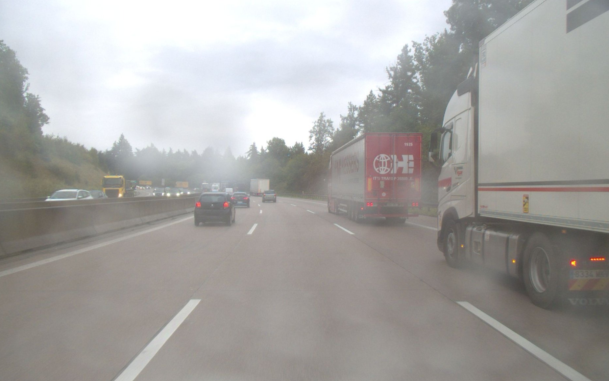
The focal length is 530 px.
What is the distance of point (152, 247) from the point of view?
14.9 metres

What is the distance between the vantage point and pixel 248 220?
27952 mm

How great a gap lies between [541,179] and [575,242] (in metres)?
1.22

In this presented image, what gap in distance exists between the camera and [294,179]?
22.5 meters

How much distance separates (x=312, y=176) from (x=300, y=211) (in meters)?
1.48

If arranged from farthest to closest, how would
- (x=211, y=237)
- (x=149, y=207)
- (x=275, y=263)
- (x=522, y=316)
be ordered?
1. (x=149, y=207)
2. (x=211, y=237)
3. (x=275, y=263)
4. (x=522, y=316)

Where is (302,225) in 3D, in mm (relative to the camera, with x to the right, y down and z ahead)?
(-102, 1411, 22342)

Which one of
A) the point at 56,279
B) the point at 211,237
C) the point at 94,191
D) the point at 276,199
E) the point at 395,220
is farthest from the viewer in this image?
the point at 276,199

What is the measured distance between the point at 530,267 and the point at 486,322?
834mm

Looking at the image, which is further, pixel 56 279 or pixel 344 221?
pixel 344 221

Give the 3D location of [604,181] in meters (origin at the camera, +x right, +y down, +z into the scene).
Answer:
(3.31, -0.10, 5.82)

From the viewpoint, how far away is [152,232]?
64.9 feet

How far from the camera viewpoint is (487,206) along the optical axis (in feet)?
30.3

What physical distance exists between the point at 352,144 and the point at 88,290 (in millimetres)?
15434

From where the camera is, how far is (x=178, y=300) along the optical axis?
24.8 ft

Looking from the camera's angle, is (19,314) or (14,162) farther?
(14,162)

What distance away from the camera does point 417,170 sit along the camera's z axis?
22514mm

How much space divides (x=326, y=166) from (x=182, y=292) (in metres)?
14.8

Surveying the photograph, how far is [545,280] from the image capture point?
19.6 ft

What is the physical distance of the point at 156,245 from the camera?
15.4m

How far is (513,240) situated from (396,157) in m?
14.4

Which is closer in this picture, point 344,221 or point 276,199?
point 344,221

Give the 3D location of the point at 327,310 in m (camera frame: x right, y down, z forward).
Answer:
(0.30, 1.49, 6.92)
